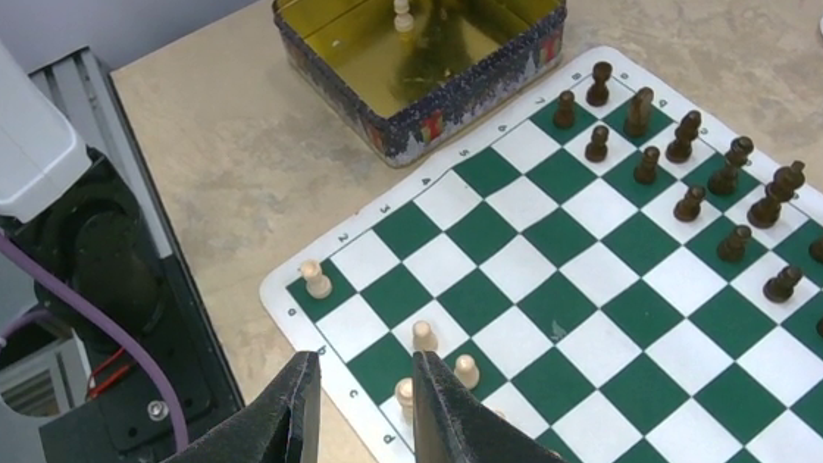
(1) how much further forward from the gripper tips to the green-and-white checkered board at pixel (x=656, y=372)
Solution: 121 millimeters along the approach axis.
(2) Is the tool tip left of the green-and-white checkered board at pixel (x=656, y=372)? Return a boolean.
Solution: True
